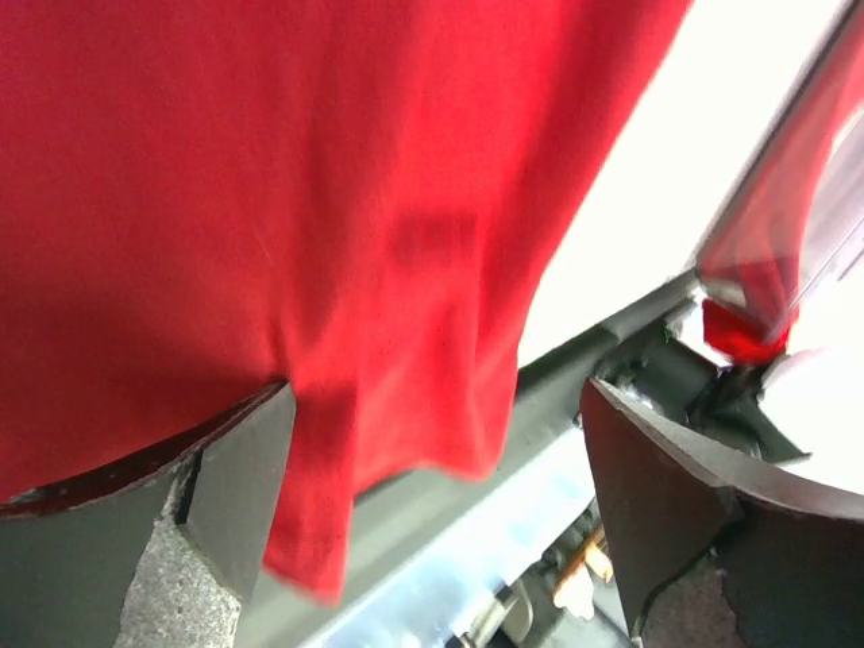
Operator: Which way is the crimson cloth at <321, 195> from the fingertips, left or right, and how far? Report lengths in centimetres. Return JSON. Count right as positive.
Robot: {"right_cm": -2.5}
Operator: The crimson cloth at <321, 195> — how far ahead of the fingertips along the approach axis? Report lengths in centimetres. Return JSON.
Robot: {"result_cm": 1.9}
